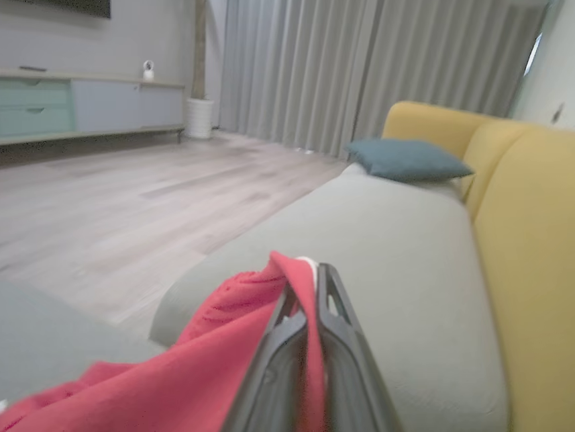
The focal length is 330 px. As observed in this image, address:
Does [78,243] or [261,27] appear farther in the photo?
[261,27]

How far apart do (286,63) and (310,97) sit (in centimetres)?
43.4

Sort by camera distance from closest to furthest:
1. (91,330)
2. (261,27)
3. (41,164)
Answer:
(91,330)
(41,164)
(261,27)

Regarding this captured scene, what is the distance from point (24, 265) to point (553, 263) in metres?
1.433

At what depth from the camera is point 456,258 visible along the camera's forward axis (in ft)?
2.503

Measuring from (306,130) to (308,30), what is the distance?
3.161 feet

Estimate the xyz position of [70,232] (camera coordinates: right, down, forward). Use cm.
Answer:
(-85.9, 6.9, 135.7)

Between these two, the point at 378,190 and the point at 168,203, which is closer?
the point at 378,190

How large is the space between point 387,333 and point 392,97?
3.297 m

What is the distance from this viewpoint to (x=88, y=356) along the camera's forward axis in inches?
13.91

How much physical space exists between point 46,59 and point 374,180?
88.56 inches

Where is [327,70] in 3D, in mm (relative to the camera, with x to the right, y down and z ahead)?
(419, -1489, 3526)

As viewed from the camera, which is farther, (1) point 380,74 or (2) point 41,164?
(1) point 380,74

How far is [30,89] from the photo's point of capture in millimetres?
1929

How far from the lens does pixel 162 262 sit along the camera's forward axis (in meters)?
1.237

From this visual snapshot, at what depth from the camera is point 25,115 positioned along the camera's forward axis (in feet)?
6.381

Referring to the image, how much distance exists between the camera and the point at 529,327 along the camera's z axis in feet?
1.548

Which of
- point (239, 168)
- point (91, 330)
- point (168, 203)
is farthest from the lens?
point (239, 168)

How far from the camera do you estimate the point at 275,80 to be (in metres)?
3.787

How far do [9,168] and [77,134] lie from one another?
0.444m

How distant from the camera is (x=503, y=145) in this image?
4.136 feet

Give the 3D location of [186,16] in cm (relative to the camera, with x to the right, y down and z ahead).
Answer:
(-90.8, -179.3, 319.7)

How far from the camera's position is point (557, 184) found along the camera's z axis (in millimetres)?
599
